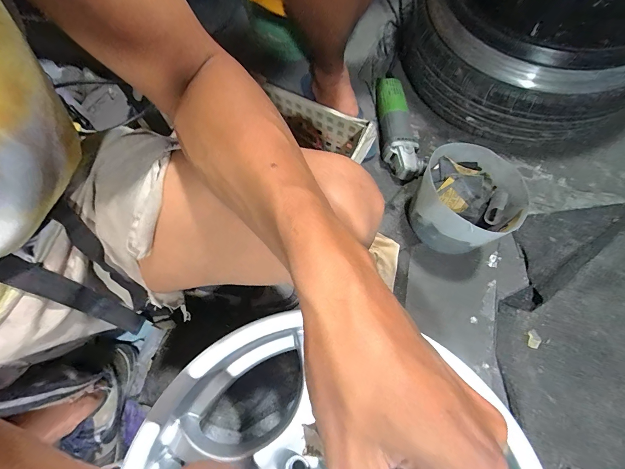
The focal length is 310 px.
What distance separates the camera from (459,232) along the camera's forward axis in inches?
20.24

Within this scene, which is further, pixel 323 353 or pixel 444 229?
pixel 444 229

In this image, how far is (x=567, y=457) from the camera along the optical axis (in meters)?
0.488

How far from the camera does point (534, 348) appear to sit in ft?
1.836

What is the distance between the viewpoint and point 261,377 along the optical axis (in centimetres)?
55.9

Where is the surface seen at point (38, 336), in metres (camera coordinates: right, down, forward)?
(-0.263, 0.098, 0.300)

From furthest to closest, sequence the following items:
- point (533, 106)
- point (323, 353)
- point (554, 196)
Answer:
point (554, 196) → point (533, 106) → point (323, 353)

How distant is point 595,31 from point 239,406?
2.855 feet

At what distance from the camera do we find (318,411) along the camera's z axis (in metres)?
0.135

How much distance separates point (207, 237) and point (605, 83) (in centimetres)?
71.4

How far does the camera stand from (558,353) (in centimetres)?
55.5

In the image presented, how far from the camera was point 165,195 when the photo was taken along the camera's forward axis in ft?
0.960

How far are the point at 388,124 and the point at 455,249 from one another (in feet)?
0.999

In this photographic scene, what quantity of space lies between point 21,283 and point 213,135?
22.8cm

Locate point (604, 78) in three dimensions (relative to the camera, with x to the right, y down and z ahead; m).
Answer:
(0.506, -0.271, 0.543)

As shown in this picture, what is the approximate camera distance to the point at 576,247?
0.616m

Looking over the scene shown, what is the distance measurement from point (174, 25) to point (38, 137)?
125 millimetres

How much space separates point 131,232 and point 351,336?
0.789 ft

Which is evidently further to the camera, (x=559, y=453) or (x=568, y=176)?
(x=568, y=176)

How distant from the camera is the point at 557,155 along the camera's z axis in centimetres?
68.3

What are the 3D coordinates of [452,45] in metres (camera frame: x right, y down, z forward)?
(0.290, -0.391, 0.648)

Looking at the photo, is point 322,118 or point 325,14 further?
point 322,118

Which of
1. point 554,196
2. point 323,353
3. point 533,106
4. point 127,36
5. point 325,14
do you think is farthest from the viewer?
point 554,196
